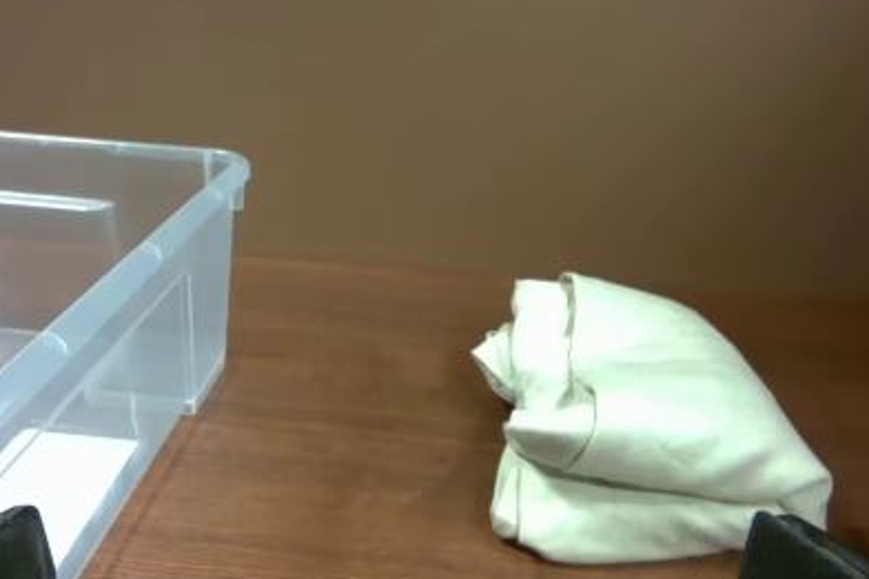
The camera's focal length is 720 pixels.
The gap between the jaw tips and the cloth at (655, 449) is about 26.0 cm.
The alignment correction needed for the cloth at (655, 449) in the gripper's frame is 10.8 cm to the right and 13.4 cm down.
